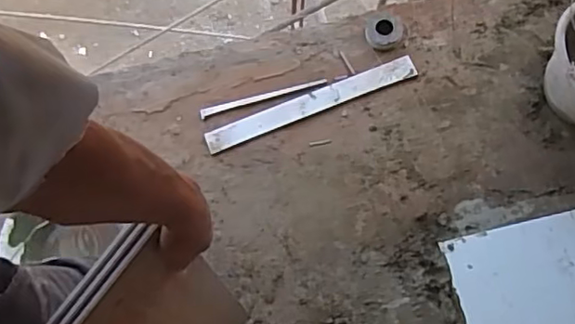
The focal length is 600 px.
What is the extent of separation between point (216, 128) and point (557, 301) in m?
0.795

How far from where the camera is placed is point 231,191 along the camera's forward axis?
1.307 m

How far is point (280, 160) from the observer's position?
133.3 cm

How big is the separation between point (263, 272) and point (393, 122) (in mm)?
437

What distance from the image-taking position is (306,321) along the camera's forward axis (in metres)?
1.228

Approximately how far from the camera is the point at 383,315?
1.227m

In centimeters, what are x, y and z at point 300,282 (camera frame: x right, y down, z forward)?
(2.8, 24.3, 125.4)

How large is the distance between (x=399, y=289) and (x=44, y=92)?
1.030 m

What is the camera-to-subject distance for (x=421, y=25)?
1418 millimetres

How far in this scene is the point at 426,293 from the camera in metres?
1.225

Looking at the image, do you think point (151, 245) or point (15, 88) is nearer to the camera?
point (15, 88)

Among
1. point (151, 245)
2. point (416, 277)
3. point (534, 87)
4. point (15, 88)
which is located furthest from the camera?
point (534, 87)

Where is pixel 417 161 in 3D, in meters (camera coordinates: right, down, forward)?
(0.288, -0.005, 1.316)

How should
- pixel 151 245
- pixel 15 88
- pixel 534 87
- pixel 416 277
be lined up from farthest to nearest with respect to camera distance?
pixel 534 87
pixel 416 277
pixel 151 245
pixel 15 88

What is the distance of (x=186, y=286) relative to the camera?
2.409ft

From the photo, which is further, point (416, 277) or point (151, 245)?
point (416, 277)

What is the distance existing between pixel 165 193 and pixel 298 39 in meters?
0.983

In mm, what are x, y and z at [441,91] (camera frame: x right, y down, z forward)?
(361, -167, 1375)

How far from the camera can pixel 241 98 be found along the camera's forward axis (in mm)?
1378

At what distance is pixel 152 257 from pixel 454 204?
0.830 metres

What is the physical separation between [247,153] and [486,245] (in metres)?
0.540

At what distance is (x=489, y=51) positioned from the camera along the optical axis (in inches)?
54.72

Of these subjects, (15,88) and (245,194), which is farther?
(245,194)
